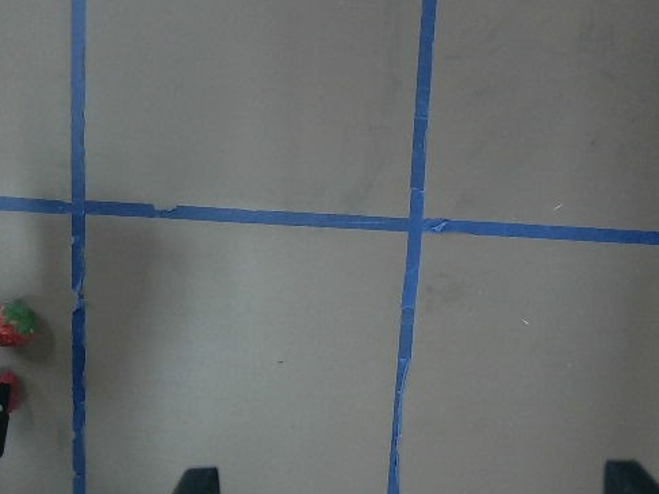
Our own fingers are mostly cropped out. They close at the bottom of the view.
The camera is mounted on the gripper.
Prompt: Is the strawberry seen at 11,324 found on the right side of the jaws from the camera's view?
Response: No.

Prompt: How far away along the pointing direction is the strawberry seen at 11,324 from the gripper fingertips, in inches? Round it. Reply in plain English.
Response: Roughly 11 inches ahead of the tips.

